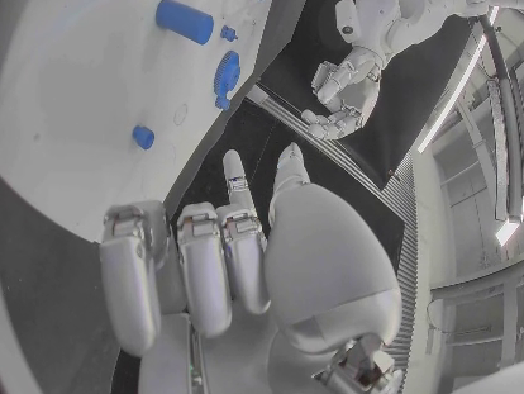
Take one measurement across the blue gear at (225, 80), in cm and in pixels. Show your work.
Physical span ≈ 7.6 cm
Edges: (217, 106), (235, 52)
Apparent span = √((235 − 217)² + (106 − 52)²) = 57 px
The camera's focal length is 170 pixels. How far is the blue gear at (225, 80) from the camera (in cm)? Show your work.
Depth = focal length × physical span ÷ apparent span = 170 × 7.6 ÷ 57 = 22.7 cm
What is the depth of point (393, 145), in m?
1.03
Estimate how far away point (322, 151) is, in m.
1.11
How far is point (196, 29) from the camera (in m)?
0.08
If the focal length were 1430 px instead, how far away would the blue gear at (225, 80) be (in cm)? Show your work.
Depth = focal length × physical span ÷ apparent span = 1430 × 7.6 ÷ 57 = 190.7 cm
